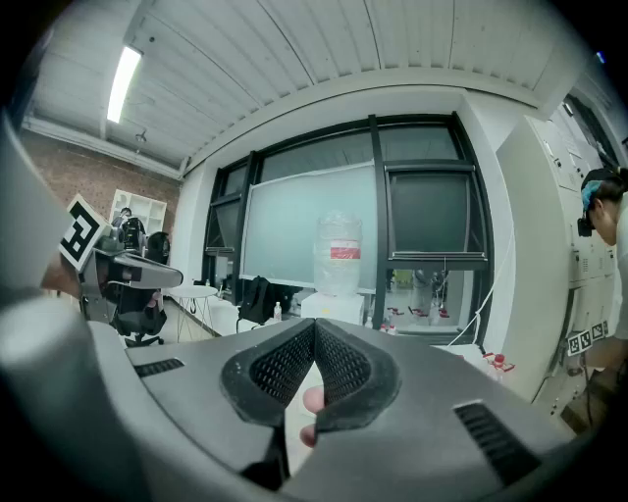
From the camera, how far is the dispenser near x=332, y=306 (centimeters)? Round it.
approx. 68 centimeters
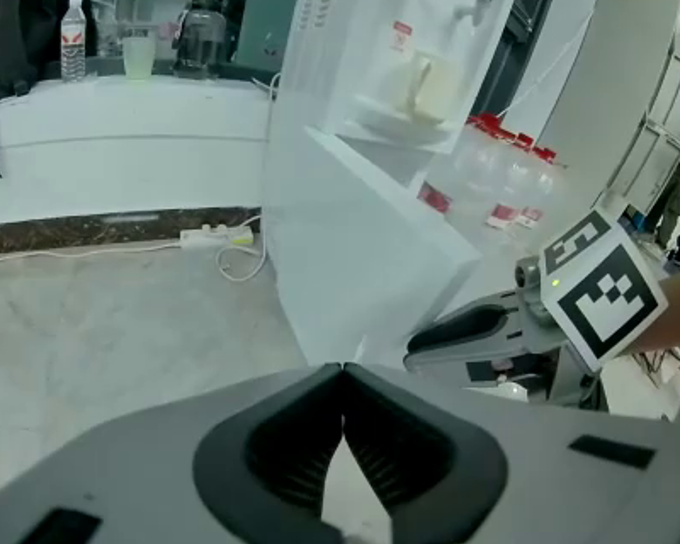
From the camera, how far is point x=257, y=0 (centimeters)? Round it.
approx. 56 centimeters
